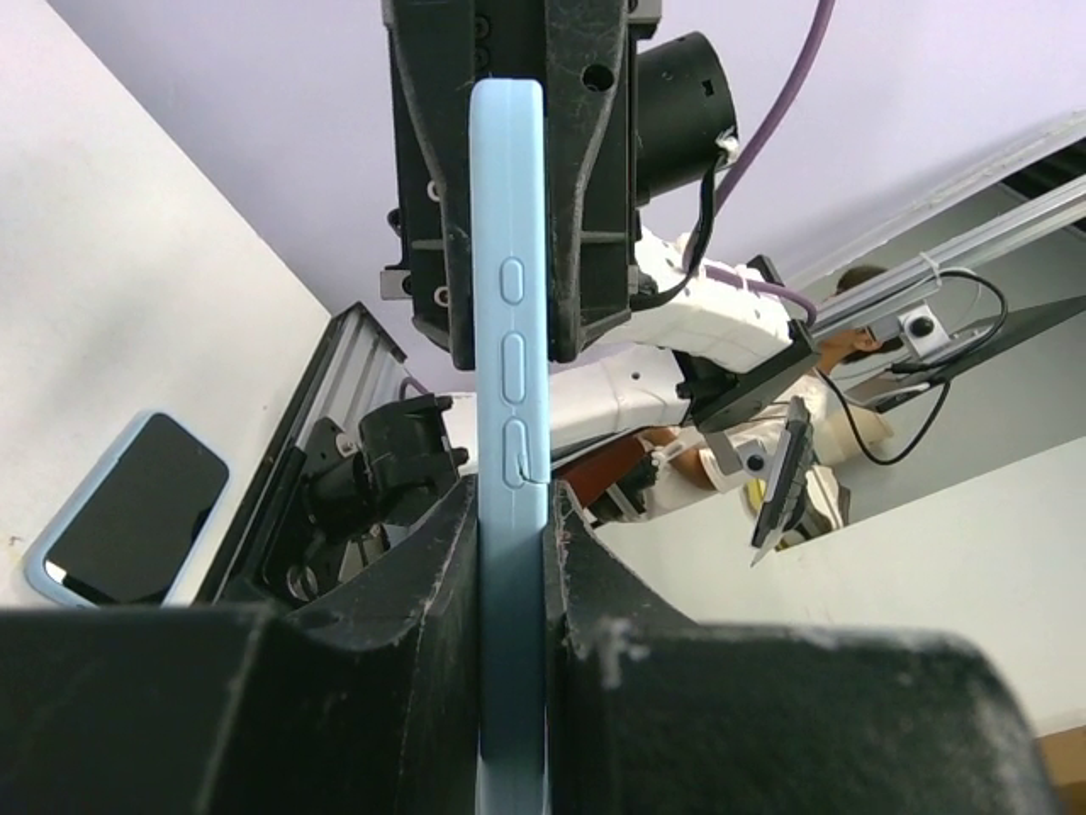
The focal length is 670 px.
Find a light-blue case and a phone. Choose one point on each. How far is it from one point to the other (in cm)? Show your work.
Light-blue case: pixel (506, 106), depth ≈ 11.0 cm
Phone: pixel (119, 544), depth ≈ 39.2 cm
Gap across the image ≈ 27.5 cm
Depth gap = 39.2 - 11.0 = 28.2 cm
Distance = √(gap across the image² + depth gap²) = √(27.5² + 28.2²) = 39.4 cm
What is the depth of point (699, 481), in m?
1.650
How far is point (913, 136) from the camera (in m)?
0.753
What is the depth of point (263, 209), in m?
0.724
